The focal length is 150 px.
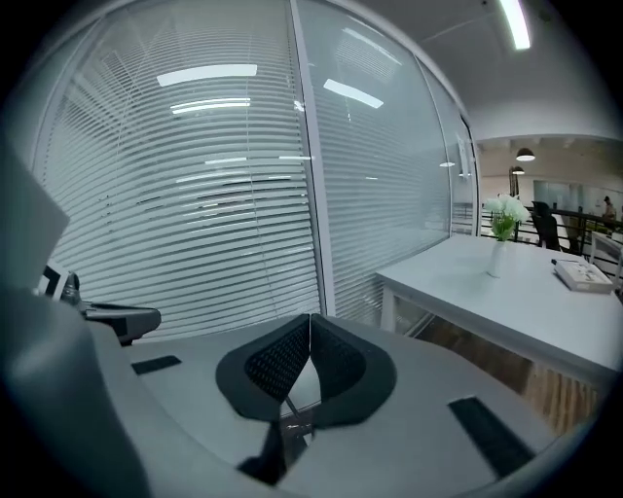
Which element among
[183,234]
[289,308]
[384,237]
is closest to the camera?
[183,234]

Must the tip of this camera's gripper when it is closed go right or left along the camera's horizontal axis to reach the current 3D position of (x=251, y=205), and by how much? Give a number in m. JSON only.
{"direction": "left", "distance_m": 0.148}

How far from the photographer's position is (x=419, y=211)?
1.989 ft

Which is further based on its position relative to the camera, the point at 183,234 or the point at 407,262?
the point at 407,262

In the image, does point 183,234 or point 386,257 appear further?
point 386,257

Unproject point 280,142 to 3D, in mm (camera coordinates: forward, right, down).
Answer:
(342, -88, -281)

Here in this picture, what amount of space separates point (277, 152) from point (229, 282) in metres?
0.366

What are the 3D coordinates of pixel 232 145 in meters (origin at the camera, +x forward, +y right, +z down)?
(0.297, -0.203, -0.254)

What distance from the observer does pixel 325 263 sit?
422mm

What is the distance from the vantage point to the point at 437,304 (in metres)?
0.304

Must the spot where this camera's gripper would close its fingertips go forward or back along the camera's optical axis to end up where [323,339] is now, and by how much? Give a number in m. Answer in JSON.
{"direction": "back", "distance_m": 0.021}

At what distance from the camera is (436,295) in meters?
0.317

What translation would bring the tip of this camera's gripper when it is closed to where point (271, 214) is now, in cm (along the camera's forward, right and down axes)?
(26.1, -10.3, -13.7)

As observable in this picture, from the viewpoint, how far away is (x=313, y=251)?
0.429 m

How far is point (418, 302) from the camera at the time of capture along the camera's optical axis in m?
0.362

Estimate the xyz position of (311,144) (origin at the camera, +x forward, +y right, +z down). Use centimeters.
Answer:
(35.6, -0.4, -28.2)

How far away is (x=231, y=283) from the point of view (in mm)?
349

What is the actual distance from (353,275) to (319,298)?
5.57 inches

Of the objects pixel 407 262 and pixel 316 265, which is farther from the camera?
pixel 407 262

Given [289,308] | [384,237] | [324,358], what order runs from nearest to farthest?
[324,358] < [289,308] < [384,237]

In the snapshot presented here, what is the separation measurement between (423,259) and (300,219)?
21.26 inches

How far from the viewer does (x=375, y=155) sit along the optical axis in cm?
45.5

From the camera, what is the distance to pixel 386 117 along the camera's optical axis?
17.86 inches

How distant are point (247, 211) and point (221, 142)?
0.633 feet

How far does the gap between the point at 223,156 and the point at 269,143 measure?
0.399ft

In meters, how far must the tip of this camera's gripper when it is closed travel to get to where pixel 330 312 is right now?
0.395

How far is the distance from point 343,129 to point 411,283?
1.737ft
